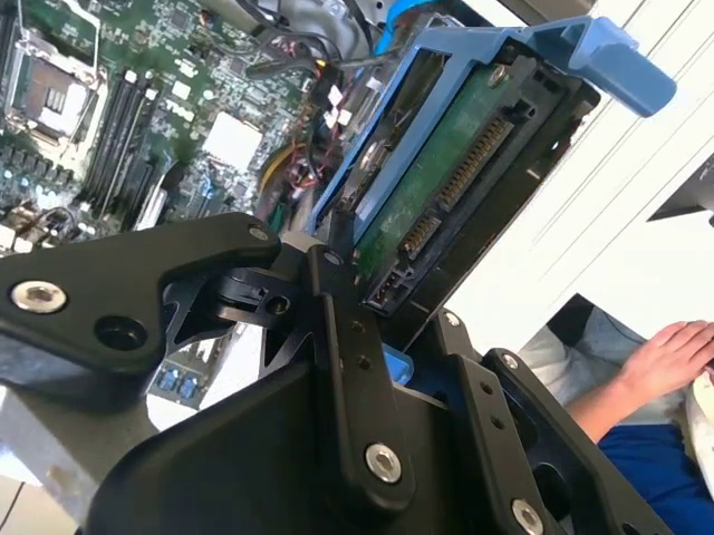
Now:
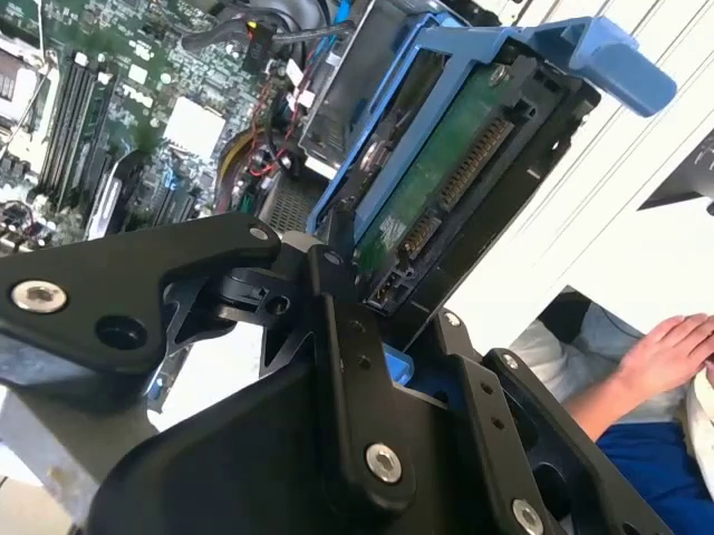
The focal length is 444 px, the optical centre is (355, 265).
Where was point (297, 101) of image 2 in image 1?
[337, 121]
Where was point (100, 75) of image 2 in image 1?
[148, 91]
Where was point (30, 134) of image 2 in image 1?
[76, 144]
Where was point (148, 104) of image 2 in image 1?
[190, 118]
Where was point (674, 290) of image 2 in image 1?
[677, 297]
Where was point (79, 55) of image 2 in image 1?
[129, 72]
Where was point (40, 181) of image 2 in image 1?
[83, 188]
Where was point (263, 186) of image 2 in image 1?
[294, 196]
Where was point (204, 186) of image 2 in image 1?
[238, 195]
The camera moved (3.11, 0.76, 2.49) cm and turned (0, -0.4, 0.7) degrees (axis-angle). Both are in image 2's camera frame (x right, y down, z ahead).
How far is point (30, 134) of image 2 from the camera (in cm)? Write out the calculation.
In image 1: (76, 144)
Lens distortion: small
With the camera's turn undone = (76, 144) rotated by (0, 0.4, -0.7) degrees = (79, 148)
Disparity in x = 79 - 30 = 49 px
Pixels from centre = 79 - 355 = -276 px
Depth = (focal length * move right - pixels from centre * move ahead) / disparity = (444 * 3.11 - (-276) * 2.49) / 49 = (1380.84 - (-687.24)) / 49 = 2068.08 / 49 = 42.2 cm
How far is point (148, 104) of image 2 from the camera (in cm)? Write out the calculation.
In image 1: (190, 118)
Lens distortion: small
With the camera's turn undone = (190, 118) rotated by (0, 0.4, -0.7) degrees = (192, 120)
Disparity in x = 192 - 148 = 44 px
Pixels from centre = 192 - 355 = -163 px
Depth = (focal length * move right - pixels from centre * move ahead) / disparity = (444 * 3.11 - (-163) * 2.49) / 44 = (1380.84 - (-405.87)) / 44 = 1786.71 / 44 = 40.6 cm
